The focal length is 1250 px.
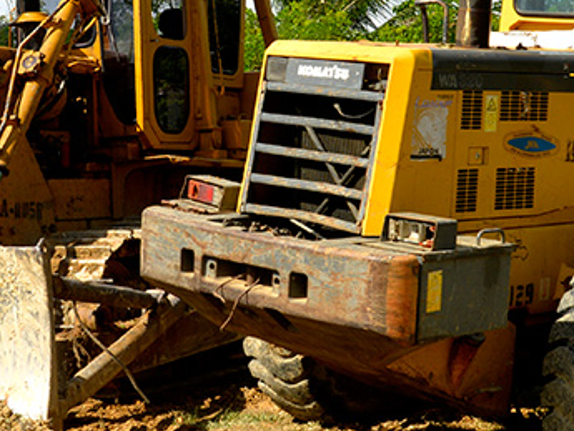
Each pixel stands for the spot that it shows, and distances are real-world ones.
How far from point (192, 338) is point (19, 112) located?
6.02 ft

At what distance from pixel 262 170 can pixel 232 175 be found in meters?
3.74

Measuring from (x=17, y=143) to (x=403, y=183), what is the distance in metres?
3.42

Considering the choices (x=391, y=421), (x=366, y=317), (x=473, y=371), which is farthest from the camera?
(x=391, y=421)

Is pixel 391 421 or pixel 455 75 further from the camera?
pixel 391 421

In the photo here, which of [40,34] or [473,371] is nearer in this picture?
[473,371]

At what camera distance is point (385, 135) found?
5.55 m

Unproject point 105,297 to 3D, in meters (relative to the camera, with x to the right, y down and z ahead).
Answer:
(-1.04, 0.47, 7.20)

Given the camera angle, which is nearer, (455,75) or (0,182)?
(455,75)

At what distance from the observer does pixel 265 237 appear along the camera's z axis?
18.2ft

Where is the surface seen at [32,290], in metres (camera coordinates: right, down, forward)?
(-1.34, 0.39, 6.57)

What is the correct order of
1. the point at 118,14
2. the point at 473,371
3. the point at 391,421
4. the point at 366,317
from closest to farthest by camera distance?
1. the point at 366,317
2. the point at 473,371
3. the point at 391,421
4. the point at 118,14

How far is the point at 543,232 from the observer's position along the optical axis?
20.4 feet

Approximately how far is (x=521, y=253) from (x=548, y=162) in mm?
487

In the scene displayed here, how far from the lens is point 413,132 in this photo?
5.58 meters

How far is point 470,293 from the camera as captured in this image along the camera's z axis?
5.28 m

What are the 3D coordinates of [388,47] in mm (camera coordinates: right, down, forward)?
(464, -768, 5662)

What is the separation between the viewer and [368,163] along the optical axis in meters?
5.58

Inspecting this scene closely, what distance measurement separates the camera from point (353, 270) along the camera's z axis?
5.08m

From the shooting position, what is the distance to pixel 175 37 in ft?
30.2

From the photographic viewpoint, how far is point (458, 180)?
5.82 m

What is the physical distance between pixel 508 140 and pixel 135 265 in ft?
9.34

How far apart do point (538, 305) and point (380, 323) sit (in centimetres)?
152
